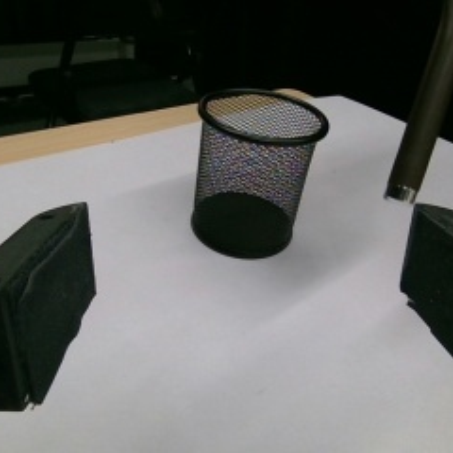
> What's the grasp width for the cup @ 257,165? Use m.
0.073 metres
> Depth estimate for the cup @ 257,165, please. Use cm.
25.7 centimetres
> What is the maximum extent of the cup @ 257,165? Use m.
0.123 metres
